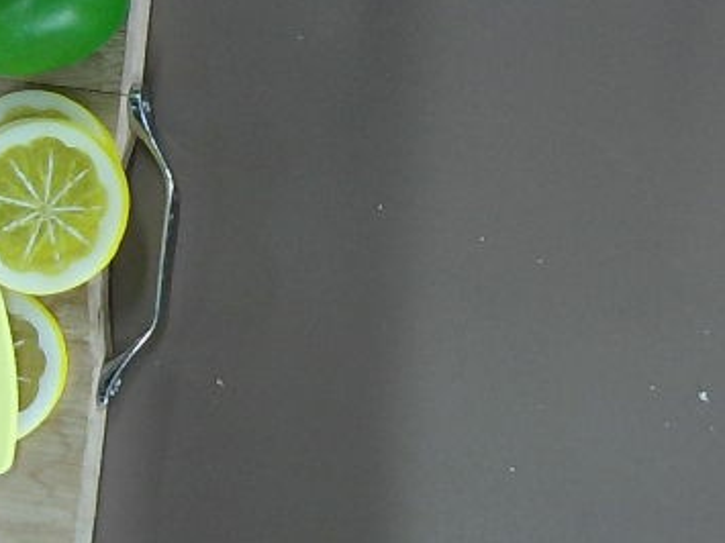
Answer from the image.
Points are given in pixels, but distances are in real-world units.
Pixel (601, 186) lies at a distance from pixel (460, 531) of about 14 cm.
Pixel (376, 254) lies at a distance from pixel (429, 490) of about 9 cm.
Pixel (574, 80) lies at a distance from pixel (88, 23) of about 17 cm.
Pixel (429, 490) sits 35 cm from the camera.
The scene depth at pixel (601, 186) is 33 cm.
